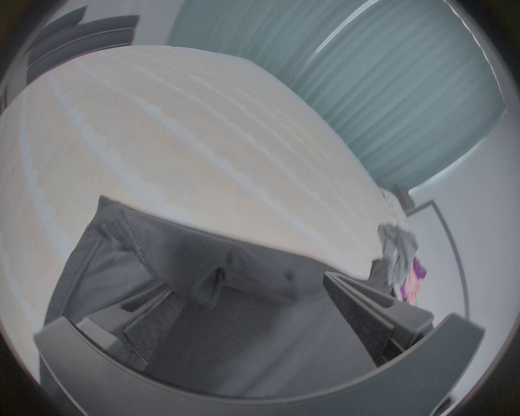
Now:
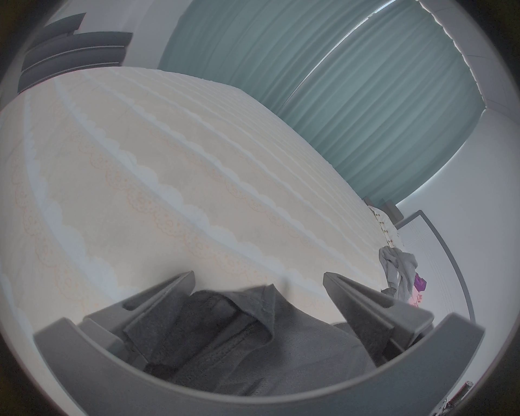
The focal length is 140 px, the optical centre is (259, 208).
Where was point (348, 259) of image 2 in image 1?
[333, 209]
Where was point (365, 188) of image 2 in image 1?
[378, 169]
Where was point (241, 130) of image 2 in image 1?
[239, 91]
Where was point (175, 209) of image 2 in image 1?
[167, 129]
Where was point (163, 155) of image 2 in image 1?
[165, 101]
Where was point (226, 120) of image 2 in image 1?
[225, 83]
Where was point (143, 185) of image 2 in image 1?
[148, 116]
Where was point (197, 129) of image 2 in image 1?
[196, 87]
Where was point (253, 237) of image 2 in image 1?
[224, 155]
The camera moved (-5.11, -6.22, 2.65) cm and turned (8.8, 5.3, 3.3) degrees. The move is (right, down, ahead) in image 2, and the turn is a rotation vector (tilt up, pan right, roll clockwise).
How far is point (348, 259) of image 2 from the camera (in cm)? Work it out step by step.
Match in image 1: (333, 209)
Lens distortion: too large to triangulate
Depth ≈ 22.9 cm
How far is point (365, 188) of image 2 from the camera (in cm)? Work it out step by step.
Match in image 1: (378, 169)
Lens distortion: too large to triangulate
Depth ≈ 132.2 cm
